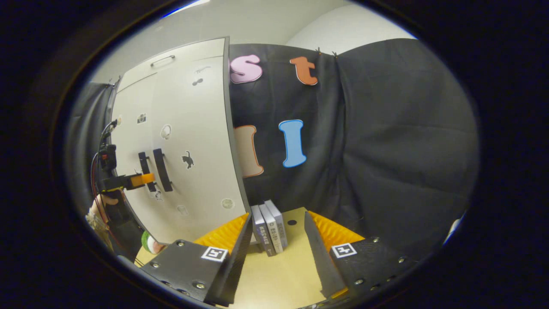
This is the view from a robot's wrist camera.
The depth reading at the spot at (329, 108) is 32 inches.
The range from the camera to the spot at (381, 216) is 24 inches.
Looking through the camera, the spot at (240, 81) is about 26 inches away.
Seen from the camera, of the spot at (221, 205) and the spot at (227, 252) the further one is the spot at (221, 205).
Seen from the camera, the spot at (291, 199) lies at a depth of 36 inches.
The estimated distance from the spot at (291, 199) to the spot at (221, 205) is 23 inches.
